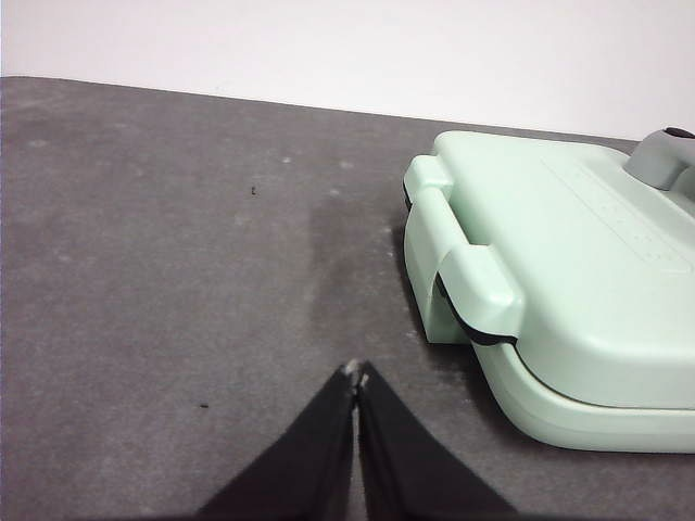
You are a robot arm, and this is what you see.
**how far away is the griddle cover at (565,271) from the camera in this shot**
9.2 inches

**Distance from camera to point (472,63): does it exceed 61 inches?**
no

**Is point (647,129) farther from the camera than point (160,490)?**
yes

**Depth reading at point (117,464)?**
8.7 inches

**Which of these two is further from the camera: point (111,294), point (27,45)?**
point (27,45)

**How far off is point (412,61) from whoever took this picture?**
26.3 inches

